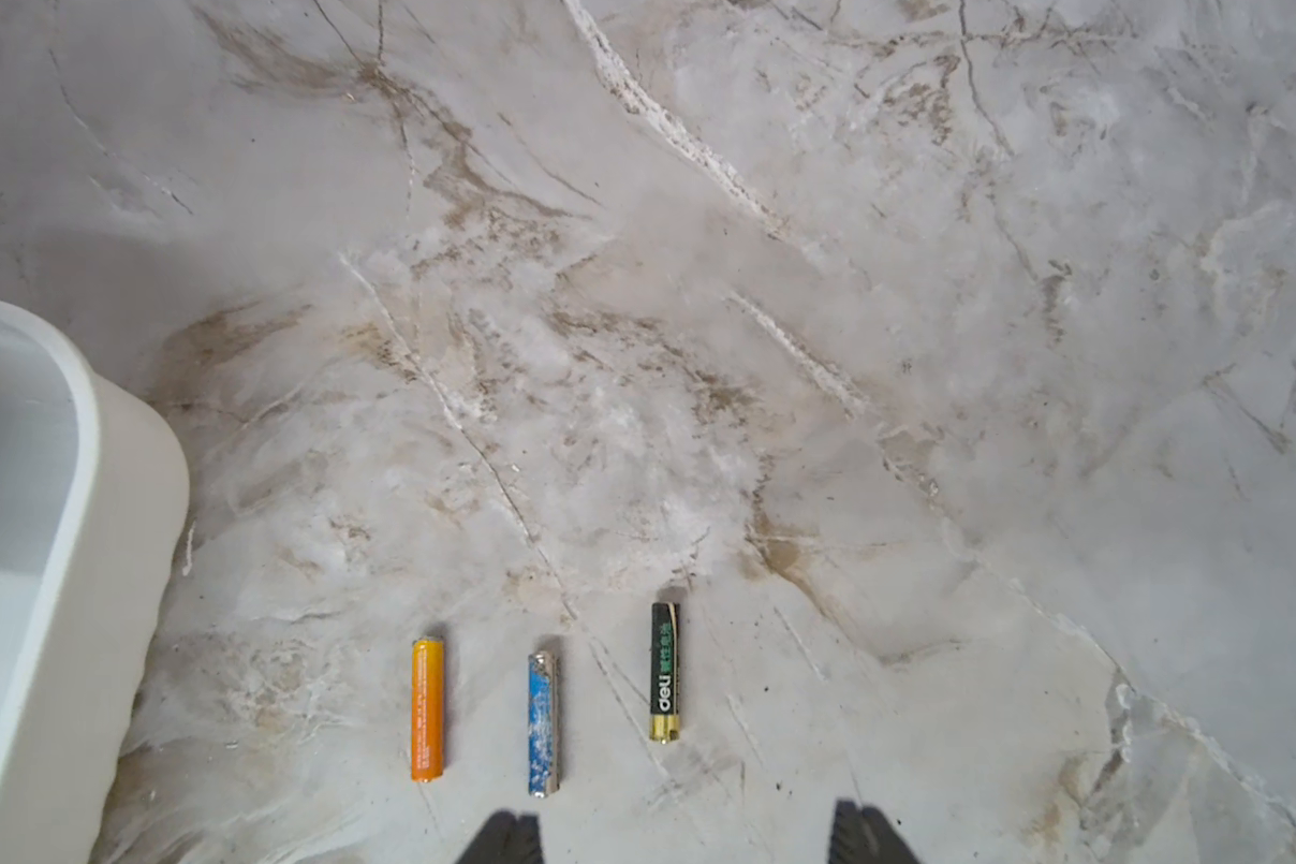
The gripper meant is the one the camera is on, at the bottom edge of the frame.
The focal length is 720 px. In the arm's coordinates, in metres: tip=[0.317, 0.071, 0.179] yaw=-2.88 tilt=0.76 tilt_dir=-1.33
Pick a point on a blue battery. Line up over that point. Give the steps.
Blue battery: at (546, 723)
Spot straight below the gripper: (684, 735)
Offset right in the picture ≈ -0.047 m
Offset up in the picture ≈ 0.004 m
Picture right, in the arm's axes = (cos(yaw), sin(yaw)) = (cos(-2.88), sin(-2.88)) = (-0.966, -0.259)
Picture up, in the arm's axes = (-sin(yaw), cos(yaw)) = (0.259, -0.966)
Move = offset right × picture right + offset up × picture up = -0.047 × (-0.966, -0.259) + 0.004 × (0.259, -0.966) = (0.046, 0.008) m
New position = tip + move = (0.317, 0.071) + (0.046, 0.008) = (0.363, 0.079) m
Length of the move = √(0.046² + 0.008²) = 0.047 m
Already lined up (within 0.02 m)? 0.047 ≥ 0.02, so no
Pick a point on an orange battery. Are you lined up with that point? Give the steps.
Orange battery: at (429, 709)
Spot straight below the gripper: (684, 735)
Offset right in the picture ≈ -0.087 m
Offset up in the picture ≈ 0.008 m
Picture right, in the arm's axes = (cos(yaw), sin(yaw)) = (cos(-2.88), sin(-2.88)) = (-0.966, -0.259)
Picture up, in the arm's axes = (-sin(yaw), cos(yaw)) = (0.259, -0.966)
Move = offset right × picture right + offset up × picture up = -0.087 × (-0.966, -0.259) + 0.008 × (0.259, -0.966) = (0.086, 0.015) m
New position = tip + move = (0.317, 0.071) + (0.086, 0.015) = (0.403, 0.086) m
Length of the move = √(0.086² + 0.015²) = 0.087 m
Lined up (within 0.02 m)? 0.087 ≥ 0.02, so no
